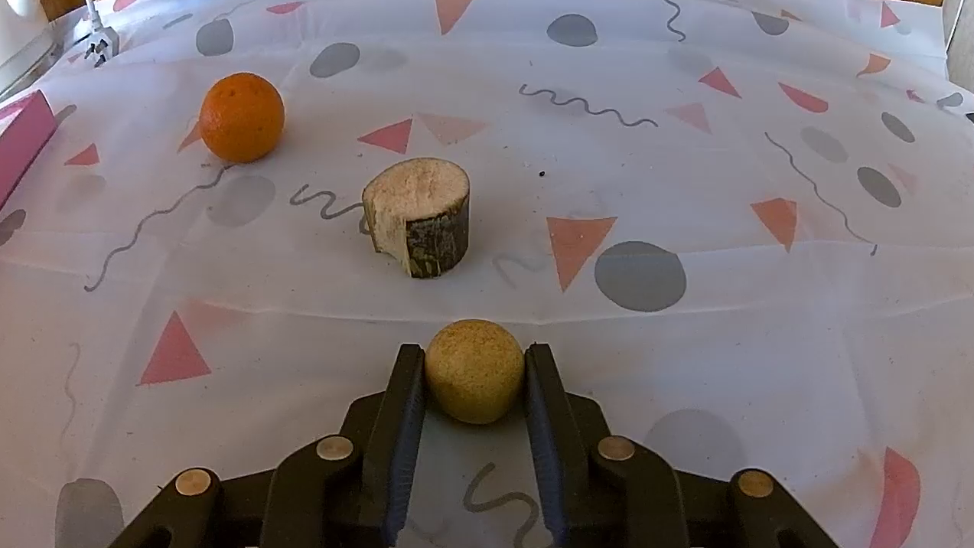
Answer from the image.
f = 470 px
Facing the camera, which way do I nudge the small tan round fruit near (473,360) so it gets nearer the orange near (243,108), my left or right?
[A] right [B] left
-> [A]
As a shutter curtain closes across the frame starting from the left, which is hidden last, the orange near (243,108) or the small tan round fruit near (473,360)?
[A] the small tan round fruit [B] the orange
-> [A]
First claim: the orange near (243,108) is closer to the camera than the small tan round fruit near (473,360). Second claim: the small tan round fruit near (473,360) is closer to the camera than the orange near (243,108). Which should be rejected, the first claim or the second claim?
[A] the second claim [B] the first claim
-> [B]
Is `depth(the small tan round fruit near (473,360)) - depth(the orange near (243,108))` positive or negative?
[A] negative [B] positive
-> [A]
